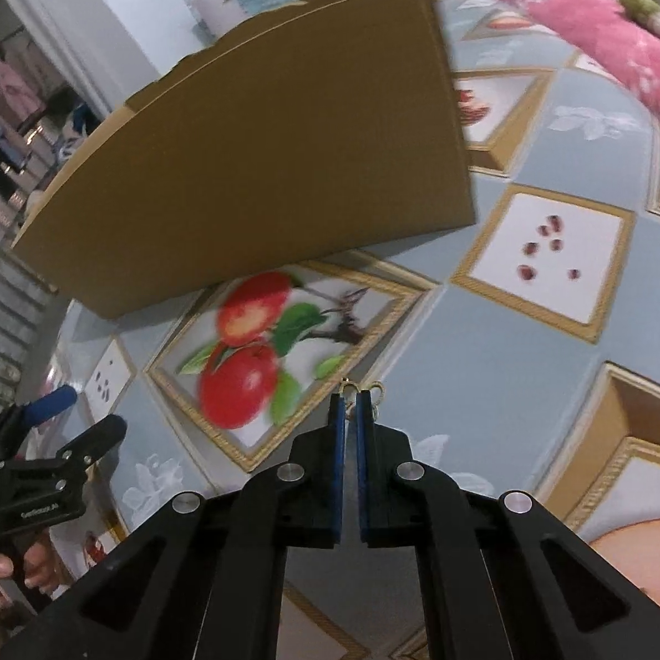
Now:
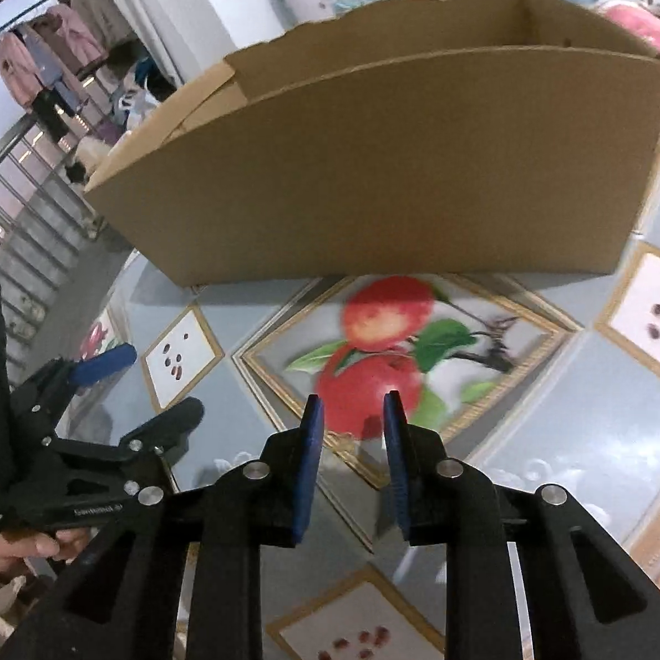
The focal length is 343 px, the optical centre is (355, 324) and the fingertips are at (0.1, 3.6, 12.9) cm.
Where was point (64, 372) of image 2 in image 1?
[18, 412]
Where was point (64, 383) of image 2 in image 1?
[17, 420]
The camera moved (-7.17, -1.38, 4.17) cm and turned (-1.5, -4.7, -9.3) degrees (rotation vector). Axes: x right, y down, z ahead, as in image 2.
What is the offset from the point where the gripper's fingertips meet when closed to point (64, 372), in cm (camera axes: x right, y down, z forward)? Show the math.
In image 1: (18, 412)
Lens distortion: too large to triangulate
Depth by eye ~ 14.8 cm
Right of the camera ~ -17.4 cm
Down from the camera ~ 2.9 cm
Offset = (right, down, depth) - fingertips = (-17.4, 2.9, 14.8) - (0.1, 3.6, 12.9) = (-17.5, -0.7, 1.9) cm
If I closed now, would that point be between the fingertips? no
